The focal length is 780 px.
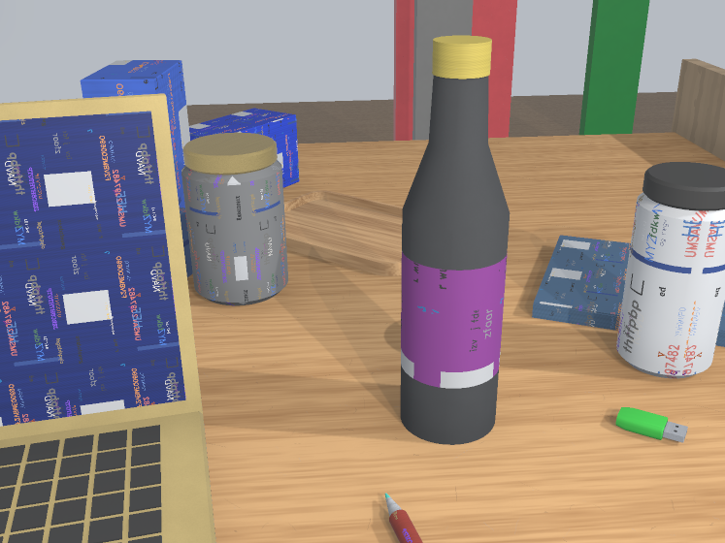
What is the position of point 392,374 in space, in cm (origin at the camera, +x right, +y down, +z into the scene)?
(2.1, 7.2, 54.2)

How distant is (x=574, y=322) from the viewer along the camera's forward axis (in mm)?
605

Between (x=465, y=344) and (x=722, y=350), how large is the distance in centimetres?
23.9

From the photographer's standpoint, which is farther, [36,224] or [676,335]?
[676,335]

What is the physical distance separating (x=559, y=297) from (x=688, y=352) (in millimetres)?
123

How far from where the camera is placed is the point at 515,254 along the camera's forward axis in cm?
73.0

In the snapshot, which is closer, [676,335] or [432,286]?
[432,286]

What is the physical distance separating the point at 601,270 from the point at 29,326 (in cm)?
45.0

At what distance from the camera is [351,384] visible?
0.531 metres

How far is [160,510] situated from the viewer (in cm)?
40.2

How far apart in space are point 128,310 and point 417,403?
17.9 cm

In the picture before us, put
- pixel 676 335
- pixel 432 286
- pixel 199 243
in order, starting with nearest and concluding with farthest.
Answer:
pixel 432 286 < pixel 676 335 < pixel 199 243

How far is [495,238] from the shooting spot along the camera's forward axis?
42.2 cm

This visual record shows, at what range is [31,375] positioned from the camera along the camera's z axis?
0.455 m

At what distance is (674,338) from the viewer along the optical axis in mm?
514

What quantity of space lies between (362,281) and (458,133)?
0.954 ft

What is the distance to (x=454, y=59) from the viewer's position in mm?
391

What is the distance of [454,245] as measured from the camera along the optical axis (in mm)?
416

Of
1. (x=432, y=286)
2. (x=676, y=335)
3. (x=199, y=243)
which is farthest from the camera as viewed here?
(x=199, y=243)

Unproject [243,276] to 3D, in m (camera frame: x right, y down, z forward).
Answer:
(-0.095, 0.004, 0.625)

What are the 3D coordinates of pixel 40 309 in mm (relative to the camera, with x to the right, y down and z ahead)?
(-184, 22, 448)

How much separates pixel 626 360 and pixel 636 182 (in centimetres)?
43.3
